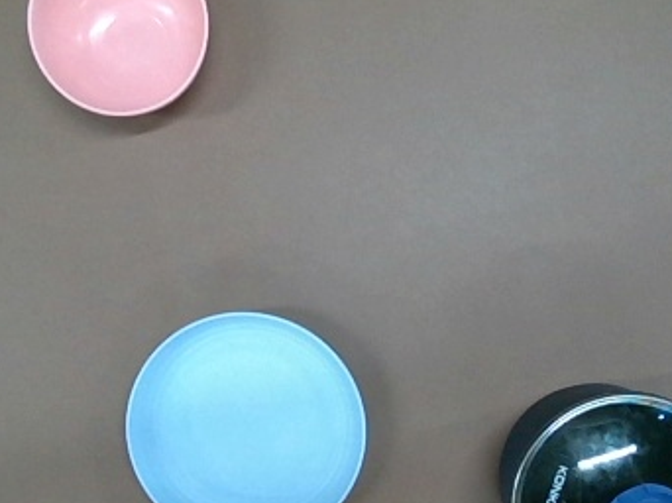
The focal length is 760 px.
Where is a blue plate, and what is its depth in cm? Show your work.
Pixel: (244, 429)
Edges: (126, 430), (366, 430)
Apparent size = 366 - 126 = 240 px
Real size: about 19.9 cm
Distance = focal length * real size / apparent size = 760 * 19.9 / 240 = 63.0 cm
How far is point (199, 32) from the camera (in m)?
0.596
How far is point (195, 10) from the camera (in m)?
0.592
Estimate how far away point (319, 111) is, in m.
0.621
